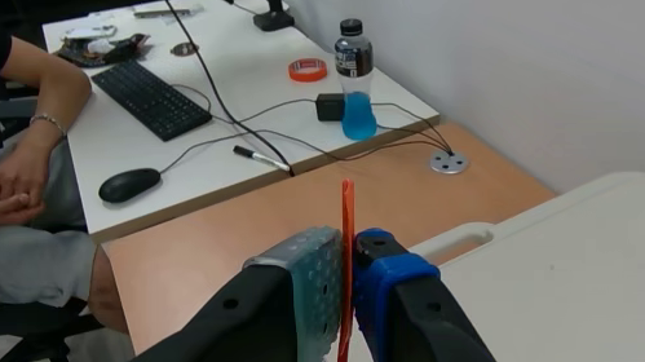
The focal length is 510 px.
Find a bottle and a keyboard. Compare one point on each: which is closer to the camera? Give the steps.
Bottle: at (353, 48), depth ≈ 87.9 cm
Keyboard: at (149, 97), depth ≈ 111.2 cm
Comparison: 87.9 < 111.2
Answer: bottle
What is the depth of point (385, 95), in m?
1.126
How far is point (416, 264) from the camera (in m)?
0.106
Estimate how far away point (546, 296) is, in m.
0.437
